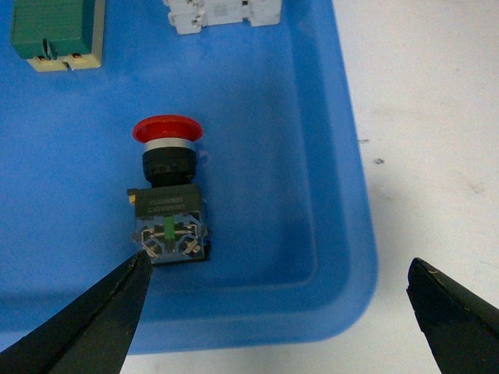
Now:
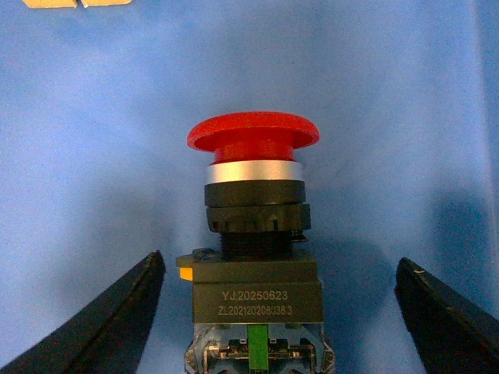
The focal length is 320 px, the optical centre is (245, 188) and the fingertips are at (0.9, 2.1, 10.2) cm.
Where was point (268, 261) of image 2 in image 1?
[173, 186]
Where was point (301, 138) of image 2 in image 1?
[190, 128]
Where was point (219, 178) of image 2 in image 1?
[148, 148]
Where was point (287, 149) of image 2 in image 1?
[183, 133]
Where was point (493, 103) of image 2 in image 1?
[305, 117]
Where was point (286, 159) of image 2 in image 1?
[182, 137]
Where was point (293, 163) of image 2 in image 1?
[186, 140]
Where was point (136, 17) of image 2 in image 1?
[103, 74]
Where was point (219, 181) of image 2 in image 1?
[148, 150]
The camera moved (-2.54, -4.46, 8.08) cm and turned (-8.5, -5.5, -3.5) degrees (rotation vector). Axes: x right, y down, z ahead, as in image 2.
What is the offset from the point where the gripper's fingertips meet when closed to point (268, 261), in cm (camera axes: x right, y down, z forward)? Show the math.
Same point in image 1: (173, 186)
Lens distortion: small
Corrected for the turn = (173, 186) rotated by (8.5, 5.5, 3.5) degrees = (206, 135)
Disparity in y = 135 - 261 = -126 px
Pixels from centre = 135 - 188 = -53 px
Depth = (focal length * move down - pixels from centre * move ahead) / disparity = (320 * (-4.46) - (-53) * 8.08) / (-126) = (-1427.2 - (-428.24)) / (-126) = -998.96 / (-126) = 7.9 cm
Right of the camera = (x - centre x) * depth / focal length = (268 - 245) * 7.9 / 320 = 0.6 cm
Down from the camera = (y - centre y) * depth / focal length = (261 - 188) * 7.9 / 320 = 1.8 cm
From the fingertips = (right, down, depth) - fingertips = (0.6, 1.8, 7.9) - (0.9, 2.1, 10.2) = (-0.3, -0.3, -2.3) cm
Would the fingertips close on that exact spot? maybe
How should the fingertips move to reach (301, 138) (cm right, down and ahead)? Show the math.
Same point in image 1: (190, 128)
Lens distortion: small
Corrected for the turn = (190, 128) rotated by (8.5, 5.5, 3.5) degrees = (225, 76)
Disparity in x = 225 - 301 = -76 px
Pixels from centre = 225 - 245 = -20 px
Depth = (focal length * move right - pixels from centre * move ahead) / disparity = (320 * (-2.54) - (-20) * 8.08) / (-76) = (-812.8 - (-161.6)) / (-76) = -651.2 / (-76) = 8.6 cm
Right of the camera = (x - centre x) * depth / focal length = (301 - 245) * 8.6 / 320 = 1.5 cm
Down from the camera = (y - centre y) * depth / focal length = (138 - 188) * 8.6 / 320 = -1.3 cm
From the fingertips = (right, down, depth) - fingertips = (1.5, -1.3, 8.6) - (0.9, 2.1, 10.2) = (0.6, -3.4, -1.6) cm
Would the fingertips close on that exact spot? no
